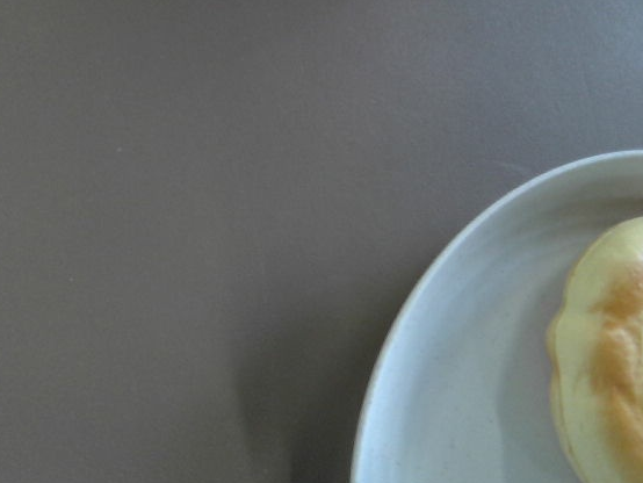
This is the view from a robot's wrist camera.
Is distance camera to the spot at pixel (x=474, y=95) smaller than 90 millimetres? no
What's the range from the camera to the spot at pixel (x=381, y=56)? 178 millimetres
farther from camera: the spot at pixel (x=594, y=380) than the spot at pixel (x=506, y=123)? no
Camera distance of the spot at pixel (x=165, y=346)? 155 millimetres
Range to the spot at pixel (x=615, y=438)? 149 millimetres
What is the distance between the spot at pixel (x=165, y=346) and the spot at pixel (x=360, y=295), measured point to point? 59 millimetres
